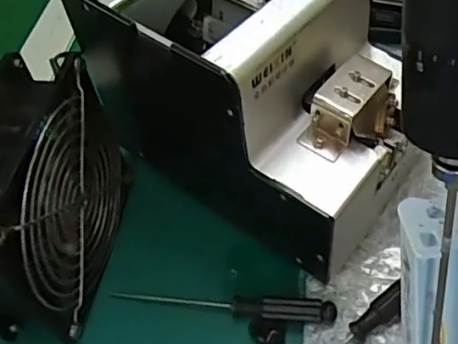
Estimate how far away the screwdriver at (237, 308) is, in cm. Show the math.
Edge pixels: (114, 298), (337, 312)
True size parallel to the image plane ≈ 12.8 cm
Apparent size = √((337 − 114)² + (312 − 298)²) = 223 px
Focal length ≈ 550 px
Distance = focal length × true size ÷ apparent size = 550 × 12.8 ÷ 223 = 31.6 cm
